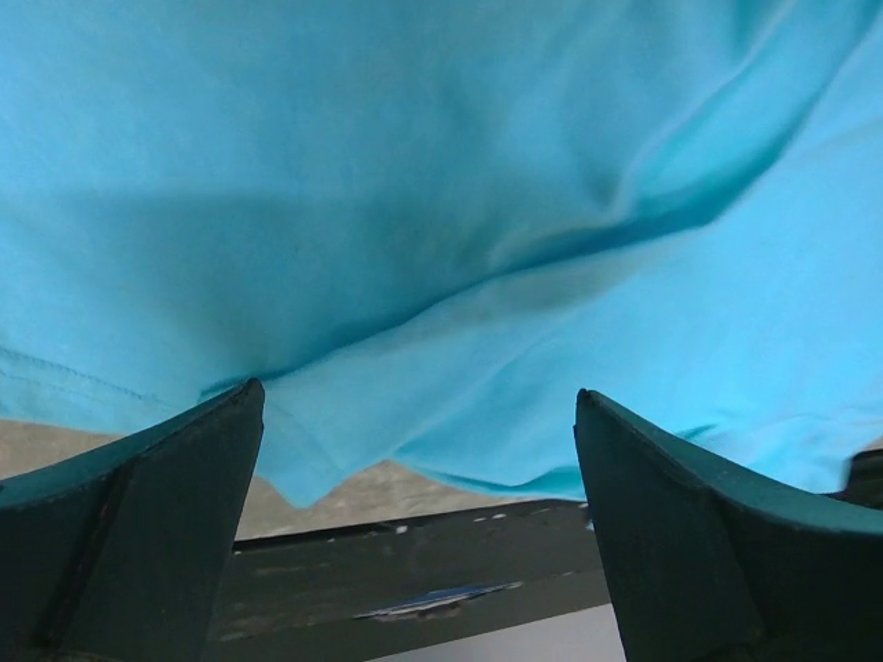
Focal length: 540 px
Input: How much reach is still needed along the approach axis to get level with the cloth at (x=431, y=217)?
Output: 5.2 cm along the approach axis.
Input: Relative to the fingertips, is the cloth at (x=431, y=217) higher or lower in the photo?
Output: The cloth at (x=431, y=217) is higher in the photo.
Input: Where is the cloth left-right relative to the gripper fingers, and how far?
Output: 0.3 cm right, roughly.
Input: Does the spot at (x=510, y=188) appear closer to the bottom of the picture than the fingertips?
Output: No.
